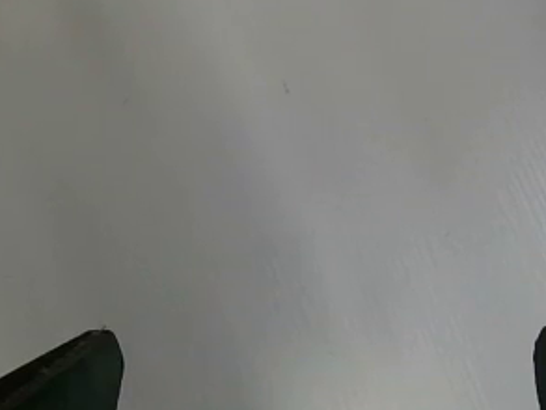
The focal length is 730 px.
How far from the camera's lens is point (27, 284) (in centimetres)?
39.4

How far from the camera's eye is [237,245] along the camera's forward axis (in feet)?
1.289

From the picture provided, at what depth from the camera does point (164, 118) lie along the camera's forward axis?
40.0cm

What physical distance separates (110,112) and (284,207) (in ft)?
0.348

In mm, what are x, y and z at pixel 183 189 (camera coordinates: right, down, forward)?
(-47, -8, 396)

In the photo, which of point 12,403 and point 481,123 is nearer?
point 12,403

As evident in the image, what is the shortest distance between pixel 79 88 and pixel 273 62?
0.105 metres

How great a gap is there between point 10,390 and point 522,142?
0.340 m

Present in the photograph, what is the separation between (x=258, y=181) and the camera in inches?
15.58

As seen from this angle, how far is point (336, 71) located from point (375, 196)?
0.071 m

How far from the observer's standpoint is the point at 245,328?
389 mm

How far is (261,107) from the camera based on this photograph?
39.9cm

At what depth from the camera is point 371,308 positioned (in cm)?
38.8

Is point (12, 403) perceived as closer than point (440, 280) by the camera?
Yes

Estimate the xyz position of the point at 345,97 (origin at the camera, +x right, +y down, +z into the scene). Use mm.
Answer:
(40, -58, 399)

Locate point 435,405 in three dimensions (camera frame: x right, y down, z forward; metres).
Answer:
(0.088, 0.108, 0.382)

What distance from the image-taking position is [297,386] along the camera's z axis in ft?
1.263

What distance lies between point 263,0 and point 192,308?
0.171 metres

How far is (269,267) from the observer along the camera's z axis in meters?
0.391

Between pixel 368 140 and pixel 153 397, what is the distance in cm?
18.0
